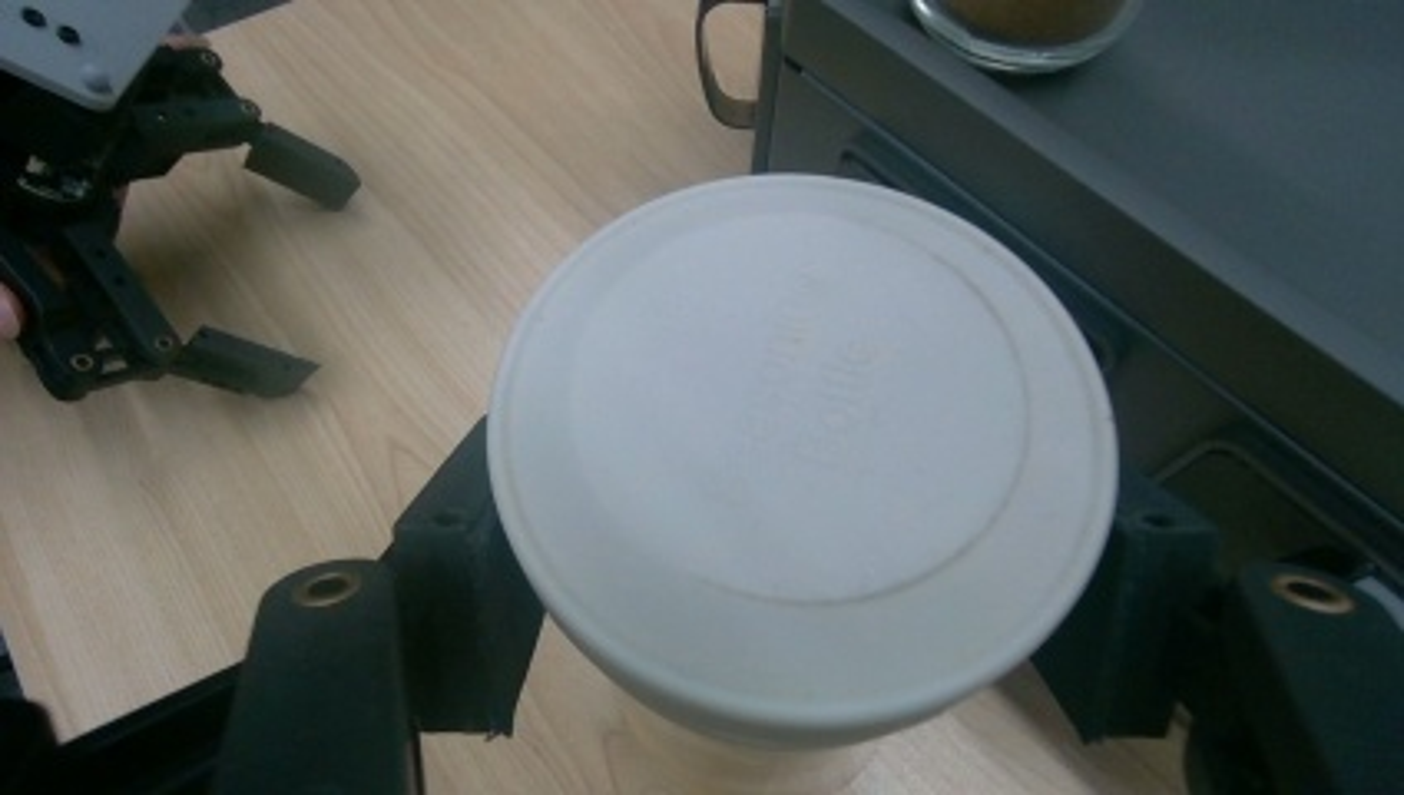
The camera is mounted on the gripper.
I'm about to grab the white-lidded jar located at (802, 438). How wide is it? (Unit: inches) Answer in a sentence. To grasp the white-lidded jar located at (802, 438), the gripper must open about 2.5 inches.
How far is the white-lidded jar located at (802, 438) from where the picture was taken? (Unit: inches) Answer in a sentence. From where the picture was taken, the white-lidded jar located at (802, 438) is about 2.9 inches away.
